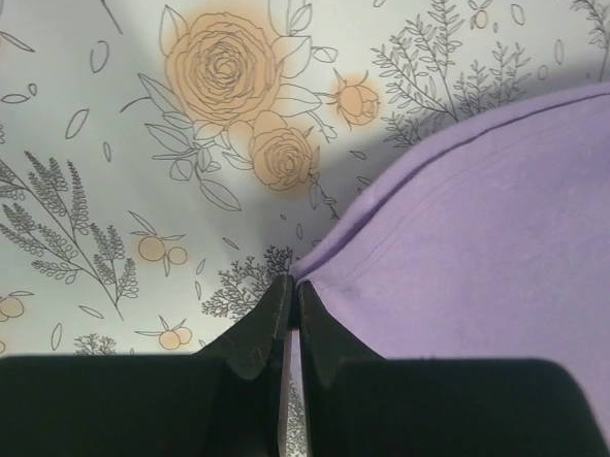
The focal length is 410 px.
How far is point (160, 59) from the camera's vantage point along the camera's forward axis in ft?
0.475

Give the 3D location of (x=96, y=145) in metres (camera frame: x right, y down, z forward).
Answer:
(-0.077, -0.031, 0.148)

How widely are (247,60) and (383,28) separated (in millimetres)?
57

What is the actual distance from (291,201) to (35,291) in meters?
0.112

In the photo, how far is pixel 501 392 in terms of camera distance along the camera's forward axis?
32mm

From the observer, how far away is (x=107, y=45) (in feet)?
0.454

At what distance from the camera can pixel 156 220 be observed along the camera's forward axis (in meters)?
0.165

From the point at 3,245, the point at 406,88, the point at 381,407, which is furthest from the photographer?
the point at 406,88

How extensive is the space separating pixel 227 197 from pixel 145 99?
0.049 m

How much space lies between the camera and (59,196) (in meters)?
0.150

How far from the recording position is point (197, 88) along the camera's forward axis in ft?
0.499

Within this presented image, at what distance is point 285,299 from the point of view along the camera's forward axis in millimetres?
118

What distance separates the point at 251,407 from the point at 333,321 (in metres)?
0.053

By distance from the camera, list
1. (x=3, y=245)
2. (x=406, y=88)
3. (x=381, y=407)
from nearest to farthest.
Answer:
(x=381, y=407)
(x=3, y=245)
(x=406, y=88)

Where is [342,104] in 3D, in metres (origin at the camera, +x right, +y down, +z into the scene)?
(0.016, -0.052, 0.172)

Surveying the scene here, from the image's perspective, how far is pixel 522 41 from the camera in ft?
0.611

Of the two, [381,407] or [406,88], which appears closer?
[381,407]

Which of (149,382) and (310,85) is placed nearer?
(149,382)

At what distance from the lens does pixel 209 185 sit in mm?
167

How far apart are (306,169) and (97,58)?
88 mm

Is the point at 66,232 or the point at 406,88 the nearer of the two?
the point at 66,232

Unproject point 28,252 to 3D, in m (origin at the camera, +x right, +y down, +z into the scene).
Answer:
(-0.108, 0.009, 0.154)

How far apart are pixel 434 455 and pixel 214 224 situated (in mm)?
153
